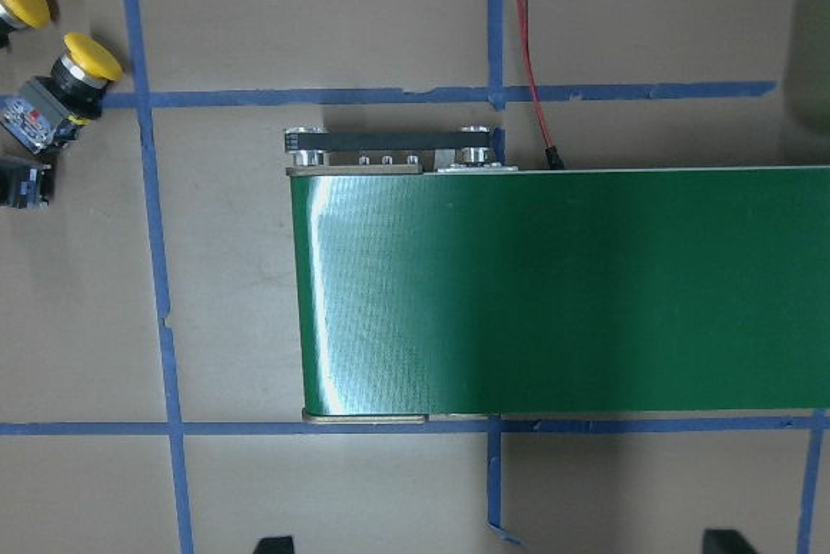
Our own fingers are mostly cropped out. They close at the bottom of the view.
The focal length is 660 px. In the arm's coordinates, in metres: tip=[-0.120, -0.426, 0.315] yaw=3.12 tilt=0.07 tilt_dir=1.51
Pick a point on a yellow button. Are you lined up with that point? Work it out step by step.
Yellow button: at (92, 59)
Where the gripper would land: (465, 331)
Gap right in the image ≈ -0.230 m
Gap up in the image ≈ 0.171 m
Image right, in the arm's axes = (cos(yaw), sin(yaw)) = (cos(3.12), sin(3.12)) = (-1.000, 0.022)
Image up, in the arm's axes = (-sin(yaw), cos(yaw)) = (-0.022, -1.000)
Move = gap right × image right + gap up × image up = -0.230 × (-1.000, 0.022) + 0.171 × (-0.022, -1.000) = (0.226, -0.176) m
Target = tip + move = (-0.120, -0.426) + (0.226, -0.176) = (0.106, -0.602) m
Distance to move = √(0.226² + (-0.176)²) = 0.286 m
Lined up (within 0.02 m)? 0.286 ≥ 0.02, so no
